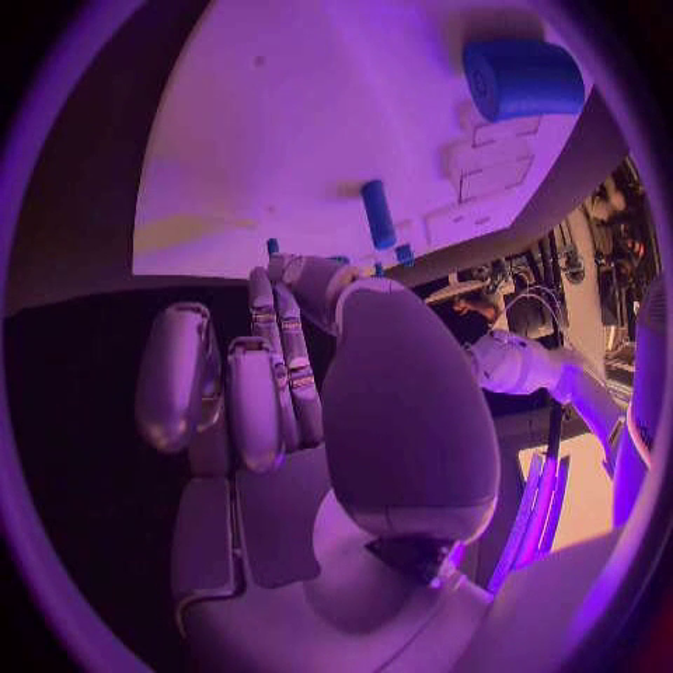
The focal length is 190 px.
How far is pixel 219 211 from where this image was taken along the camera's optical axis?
0.113 m

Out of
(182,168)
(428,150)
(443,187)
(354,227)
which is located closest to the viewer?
(182,168)

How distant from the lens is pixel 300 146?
0.089 m

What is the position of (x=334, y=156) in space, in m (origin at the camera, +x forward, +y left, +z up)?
(0.101, -0.002, 0.092)

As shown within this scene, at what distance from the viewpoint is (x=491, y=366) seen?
272 mm

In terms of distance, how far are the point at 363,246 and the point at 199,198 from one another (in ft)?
0.646

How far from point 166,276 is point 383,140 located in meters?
0.245

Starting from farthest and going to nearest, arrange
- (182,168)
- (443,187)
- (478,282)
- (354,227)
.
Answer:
(478,282) → (354,227) → (443,187) → (182,168)

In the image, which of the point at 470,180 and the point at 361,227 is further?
the point at 361,227

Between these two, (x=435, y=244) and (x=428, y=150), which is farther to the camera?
(x=435, y=244)

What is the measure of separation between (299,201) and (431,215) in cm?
15.0

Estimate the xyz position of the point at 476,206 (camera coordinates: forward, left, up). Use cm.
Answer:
(16.3, -16.8, 12.0)

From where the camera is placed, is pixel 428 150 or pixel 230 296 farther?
pixel 230 296

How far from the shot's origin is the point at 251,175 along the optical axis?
0.319ft

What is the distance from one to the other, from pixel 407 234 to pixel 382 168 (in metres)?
0.123

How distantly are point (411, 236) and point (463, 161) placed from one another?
5.27 inches

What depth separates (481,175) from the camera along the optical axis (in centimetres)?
9.7

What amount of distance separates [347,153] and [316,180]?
1.09 inches

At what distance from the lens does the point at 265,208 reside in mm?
131

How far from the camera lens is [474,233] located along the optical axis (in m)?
0.250

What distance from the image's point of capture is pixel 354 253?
0.259 meters

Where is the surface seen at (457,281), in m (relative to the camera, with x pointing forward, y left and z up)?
(1.292, -1.009, 0.345)

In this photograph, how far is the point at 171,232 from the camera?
0.108 metres
